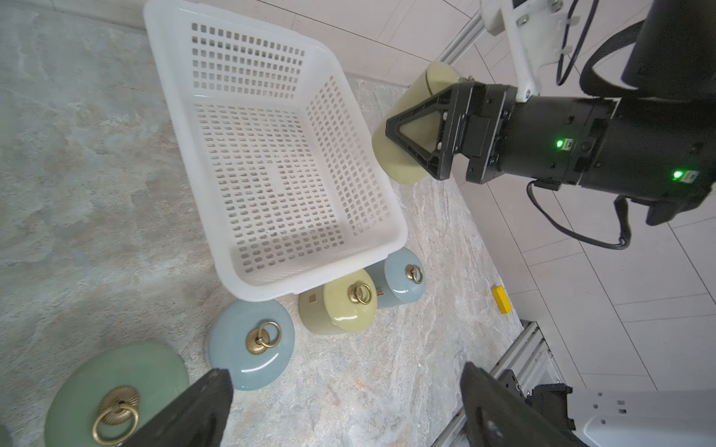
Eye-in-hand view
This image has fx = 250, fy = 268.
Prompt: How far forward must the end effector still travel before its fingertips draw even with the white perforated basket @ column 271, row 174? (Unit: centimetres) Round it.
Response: That'd be 33 centimetres.

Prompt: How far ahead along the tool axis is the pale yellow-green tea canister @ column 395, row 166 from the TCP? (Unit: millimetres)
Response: Still 226 millimetres.

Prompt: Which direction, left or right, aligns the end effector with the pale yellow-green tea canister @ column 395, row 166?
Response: It's right for the pale yellow-green tea canister @ column 395, row 166.

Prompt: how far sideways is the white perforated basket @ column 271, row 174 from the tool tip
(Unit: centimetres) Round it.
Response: 12 centimetres to the left, roughly.

